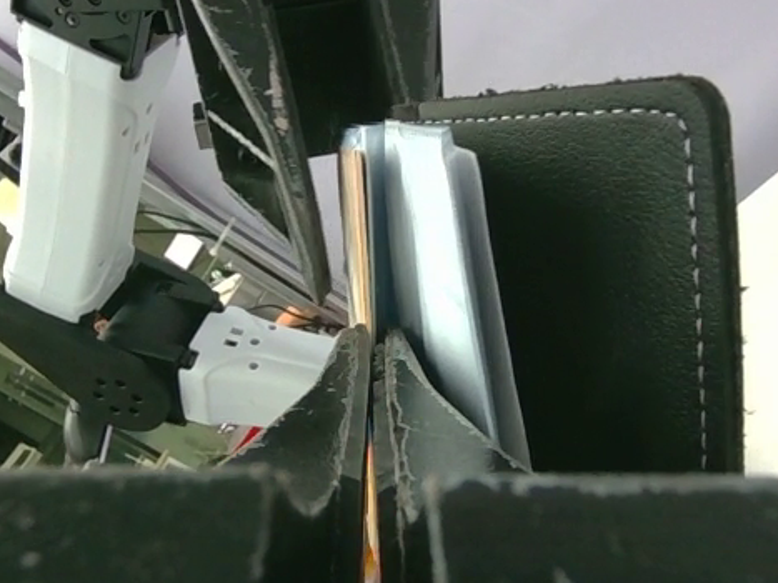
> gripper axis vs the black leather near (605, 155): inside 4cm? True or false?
false
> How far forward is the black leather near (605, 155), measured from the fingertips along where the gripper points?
1cm
